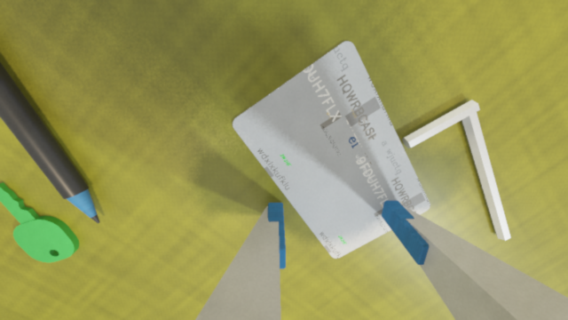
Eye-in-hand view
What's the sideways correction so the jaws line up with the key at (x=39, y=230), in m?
left by 0.130 metres
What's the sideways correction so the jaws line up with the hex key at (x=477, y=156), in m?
right by 0.060 metres
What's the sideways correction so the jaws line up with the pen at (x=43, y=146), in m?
left by 0.110 metres
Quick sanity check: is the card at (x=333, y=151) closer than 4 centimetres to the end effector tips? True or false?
true
